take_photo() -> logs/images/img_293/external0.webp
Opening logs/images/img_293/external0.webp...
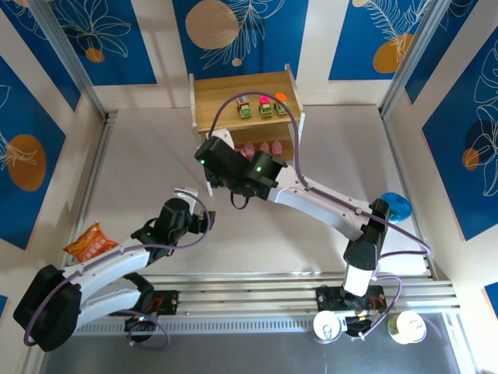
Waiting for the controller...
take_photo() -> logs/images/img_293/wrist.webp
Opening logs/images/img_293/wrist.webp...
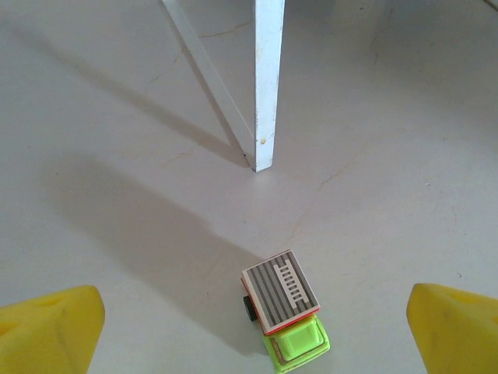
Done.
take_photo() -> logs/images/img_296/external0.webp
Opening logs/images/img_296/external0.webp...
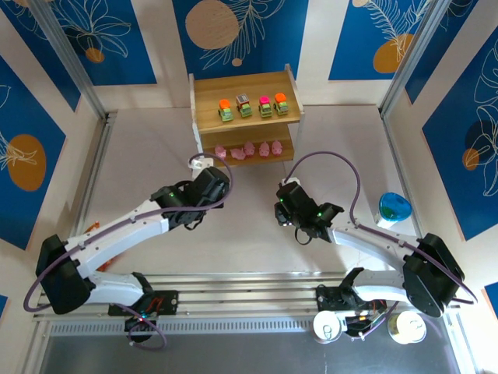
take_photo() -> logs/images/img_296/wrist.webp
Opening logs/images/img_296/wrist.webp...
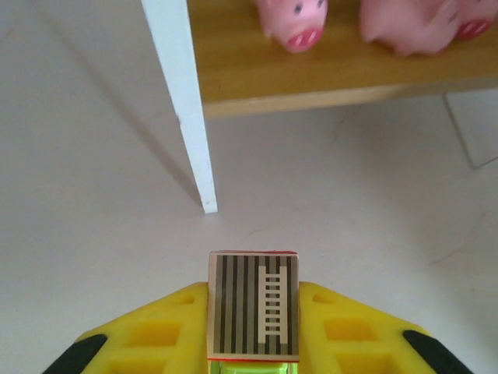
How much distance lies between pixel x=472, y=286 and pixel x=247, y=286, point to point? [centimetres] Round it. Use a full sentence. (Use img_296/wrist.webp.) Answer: The distance from pixel x=472, y=286 to pixel x=247, y=286 is 29 centimetres.
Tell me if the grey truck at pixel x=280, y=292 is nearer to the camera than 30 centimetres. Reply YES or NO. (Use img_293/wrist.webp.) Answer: YES
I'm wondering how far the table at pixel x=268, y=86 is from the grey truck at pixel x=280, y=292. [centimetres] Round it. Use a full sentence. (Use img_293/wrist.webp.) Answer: The straight-line distance between the grey truck at pixel x=280, y=292 and the table at pixel x=268, y=86 is 9 centimetres.
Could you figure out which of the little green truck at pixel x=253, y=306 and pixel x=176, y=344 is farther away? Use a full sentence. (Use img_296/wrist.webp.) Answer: As for the little green truck at pixel x=253, y=306 and pixel x=176, y=344, the farther away is the little green truck at pixel x=253, y=306.
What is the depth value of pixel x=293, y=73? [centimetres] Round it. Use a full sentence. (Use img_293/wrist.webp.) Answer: Pixel x=293, y=73 has a depth from the camera of 24 centimetres.
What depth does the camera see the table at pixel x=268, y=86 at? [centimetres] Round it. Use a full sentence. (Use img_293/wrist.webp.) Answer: The table at pixel x=268, y=86 sits 14 centimetres from the camera.
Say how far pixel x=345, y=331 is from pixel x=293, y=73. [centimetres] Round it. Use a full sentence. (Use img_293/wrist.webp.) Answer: The estimated distance from pixel x=293, y=73 to pixel x=345, y=331 is 19 centimetres.
